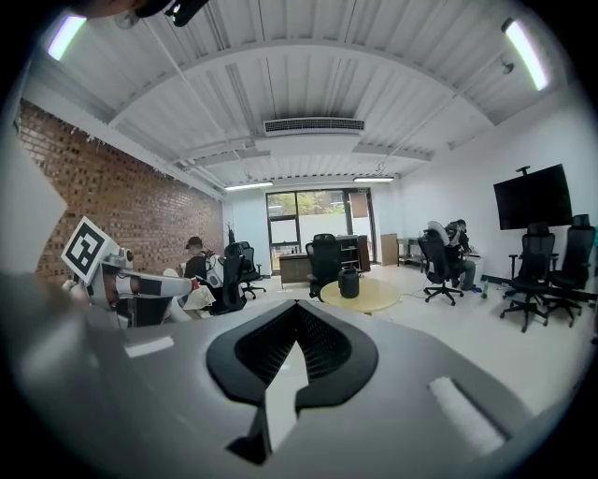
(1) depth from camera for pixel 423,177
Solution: 2891mm
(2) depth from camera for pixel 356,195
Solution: 4562mm
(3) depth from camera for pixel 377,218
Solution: 4244mm
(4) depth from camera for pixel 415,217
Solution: 3390mm
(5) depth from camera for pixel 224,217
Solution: 4191mm
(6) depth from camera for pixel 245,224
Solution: 4225mm
